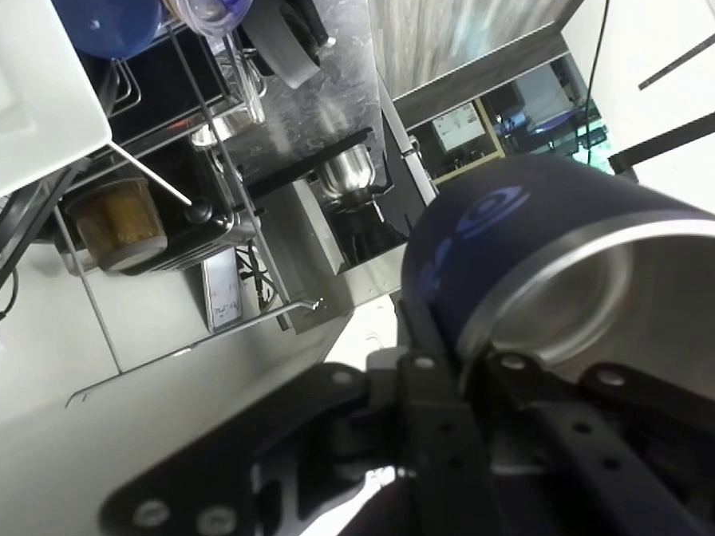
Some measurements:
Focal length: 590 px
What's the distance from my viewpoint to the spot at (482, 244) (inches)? 5.8 in
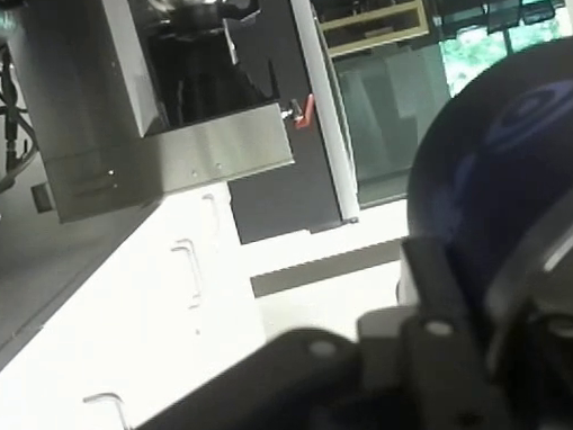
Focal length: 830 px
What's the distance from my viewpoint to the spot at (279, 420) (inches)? 4.2 in
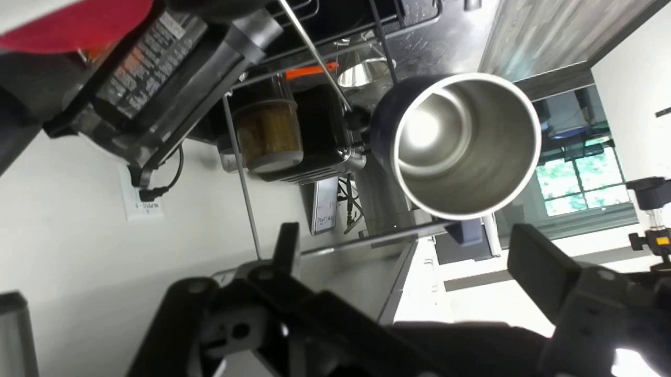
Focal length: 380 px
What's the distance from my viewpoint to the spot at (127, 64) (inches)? 11.5 in
